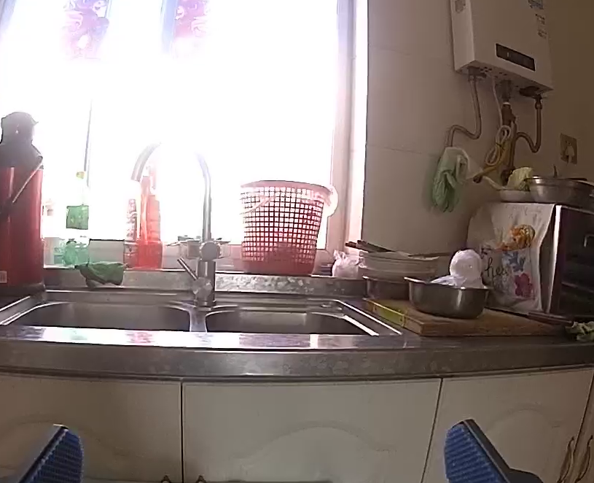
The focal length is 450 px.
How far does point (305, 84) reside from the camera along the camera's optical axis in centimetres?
129.3

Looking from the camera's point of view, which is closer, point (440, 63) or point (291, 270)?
point (291, 270)

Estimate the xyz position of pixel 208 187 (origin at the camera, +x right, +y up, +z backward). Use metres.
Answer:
(-0.190, 0.118, -0.955)

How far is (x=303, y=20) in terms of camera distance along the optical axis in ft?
4.235

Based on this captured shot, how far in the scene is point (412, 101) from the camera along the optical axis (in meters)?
1.211

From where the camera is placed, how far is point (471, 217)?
1218 millimetres

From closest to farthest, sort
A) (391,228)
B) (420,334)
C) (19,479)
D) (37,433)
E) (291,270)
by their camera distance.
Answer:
1. (19,479)
2. (37,433)
3. (420,334)
4. (291,270)
5. (391,228)

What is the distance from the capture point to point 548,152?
1.327m

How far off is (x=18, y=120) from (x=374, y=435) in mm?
978

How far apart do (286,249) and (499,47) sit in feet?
2.879

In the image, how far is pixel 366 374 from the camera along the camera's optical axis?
622 millimetres

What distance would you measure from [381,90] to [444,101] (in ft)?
0.654

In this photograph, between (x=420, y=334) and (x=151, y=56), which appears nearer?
(x=420, y=334)

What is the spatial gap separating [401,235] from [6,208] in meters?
0.993

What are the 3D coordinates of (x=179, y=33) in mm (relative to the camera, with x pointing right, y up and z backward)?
(-334, 629, -1211)

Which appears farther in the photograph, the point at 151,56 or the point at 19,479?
the point at 151,56

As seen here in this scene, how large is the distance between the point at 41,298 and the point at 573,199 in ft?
4.054

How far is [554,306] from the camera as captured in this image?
0.900m

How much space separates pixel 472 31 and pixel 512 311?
786 millimetres

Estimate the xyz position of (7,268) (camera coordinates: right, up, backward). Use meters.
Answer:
(-0.630, -0.041, -0.837)

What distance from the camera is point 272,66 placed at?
1274 mm

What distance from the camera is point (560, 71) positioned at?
135.5 cm

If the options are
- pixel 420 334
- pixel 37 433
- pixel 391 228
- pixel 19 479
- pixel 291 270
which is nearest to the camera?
pixel 19 479
